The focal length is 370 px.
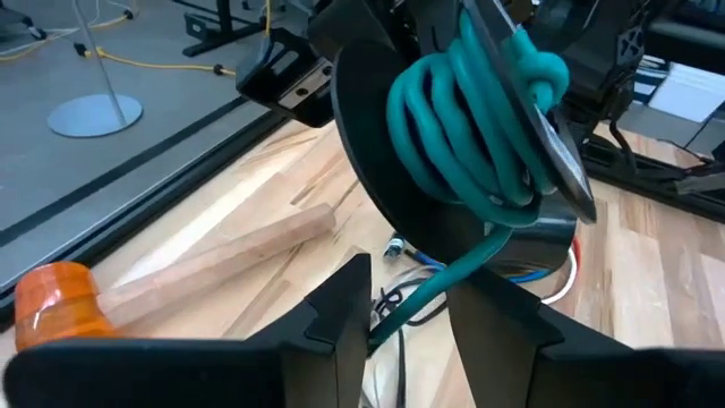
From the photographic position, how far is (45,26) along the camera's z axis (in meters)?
2.509

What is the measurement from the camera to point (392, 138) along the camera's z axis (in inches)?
3.42

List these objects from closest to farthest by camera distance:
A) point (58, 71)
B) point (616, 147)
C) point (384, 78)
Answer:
point (384, 78) < point (616, 147) < point (58, 71)

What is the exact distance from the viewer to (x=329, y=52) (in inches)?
5.81

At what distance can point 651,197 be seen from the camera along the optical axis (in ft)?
1.584

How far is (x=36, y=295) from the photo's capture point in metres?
0.253

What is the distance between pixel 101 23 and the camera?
8.720 feet

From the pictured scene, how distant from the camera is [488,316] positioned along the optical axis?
0.072 metres

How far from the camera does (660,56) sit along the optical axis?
71.0cm

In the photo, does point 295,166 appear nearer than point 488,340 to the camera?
No

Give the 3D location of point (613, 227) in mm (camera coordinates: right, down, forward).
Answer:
(297, 24, 436)

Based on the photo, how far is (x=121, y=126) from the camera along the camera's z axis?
5.815 feet

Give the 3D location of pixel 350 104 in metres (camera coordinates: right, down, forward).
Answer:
(-0.004, -0.023, 0.083)

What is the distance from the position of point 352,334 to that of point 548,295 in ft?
1.116

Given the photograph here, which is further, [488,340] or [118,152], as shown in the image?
[118,152]

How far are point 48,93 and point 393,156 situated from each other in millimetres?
2575

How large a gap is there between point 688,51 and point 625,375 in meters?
0.911

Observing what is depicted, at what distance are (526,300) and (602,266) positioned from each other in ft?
1.278

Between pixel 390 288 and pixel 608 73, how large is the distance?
34.5cm

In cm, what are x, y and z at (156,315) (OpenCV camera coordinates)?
(-16.7, 8.6, 29.1)

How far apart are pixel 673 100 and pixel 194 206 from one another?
10.398 ft

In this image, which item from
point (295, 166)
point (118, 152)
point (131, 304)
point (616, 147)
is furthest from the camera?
point (118, 152)

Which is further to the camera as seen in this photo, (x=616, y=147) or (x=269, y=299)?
(x=616, y=147)
